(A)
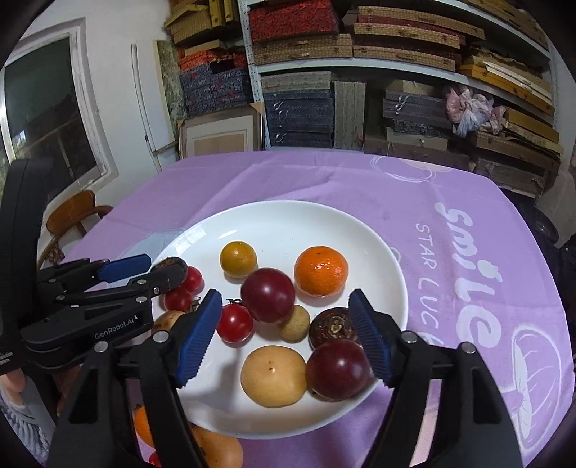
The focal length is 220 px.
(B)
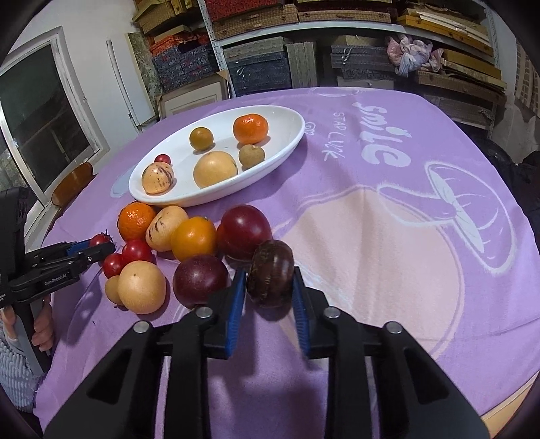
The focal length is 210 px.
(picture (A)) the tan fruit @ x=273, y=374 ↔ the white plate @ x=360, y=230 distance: 16.8 cm
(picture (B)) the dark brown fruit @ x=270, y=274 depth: 10.9 cm
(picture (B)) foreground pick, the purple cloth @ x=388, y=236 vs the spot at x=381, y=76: The purple cloth @ x=388, y=236
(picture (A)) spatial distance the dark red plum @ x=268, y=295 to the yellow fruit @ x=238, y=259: 8.2 cm
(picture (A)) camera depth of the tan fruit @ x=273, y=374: 11.7 cm
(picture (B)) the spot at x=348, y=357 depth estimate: 5.2 cm
